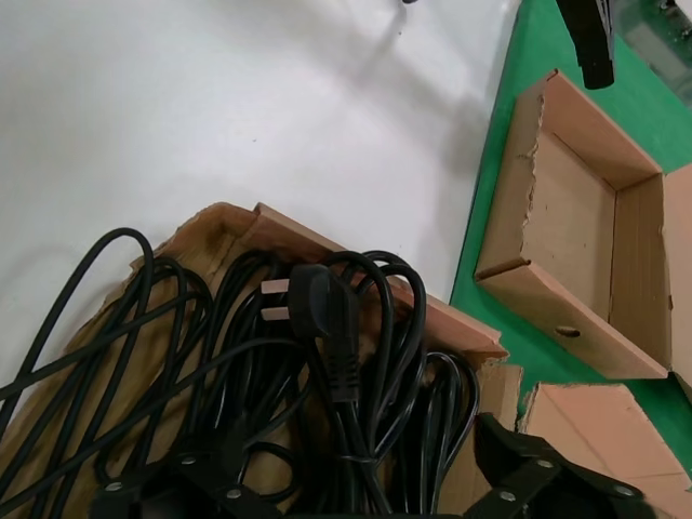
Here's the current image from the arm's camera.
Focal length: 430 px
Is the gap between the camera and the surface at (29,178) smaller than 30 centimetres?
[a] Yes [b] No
[a]
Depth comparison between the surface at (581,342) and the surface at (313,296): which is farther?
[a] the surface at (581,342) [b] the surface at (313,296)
[a]
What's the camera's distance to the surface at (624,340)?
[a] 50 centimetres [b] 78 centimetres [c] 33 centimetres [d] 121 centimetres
[c]
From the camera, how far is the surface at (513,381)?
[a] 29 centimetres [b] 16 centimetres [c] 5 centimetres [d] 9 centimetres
[a]
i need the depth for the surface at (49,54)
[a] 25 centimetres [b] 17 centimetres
[a]
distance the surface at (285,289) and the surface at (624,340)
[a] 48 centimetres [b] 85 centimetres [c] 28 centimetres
[c]
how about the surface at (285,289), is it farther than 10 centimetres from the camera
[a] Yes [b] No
[a]
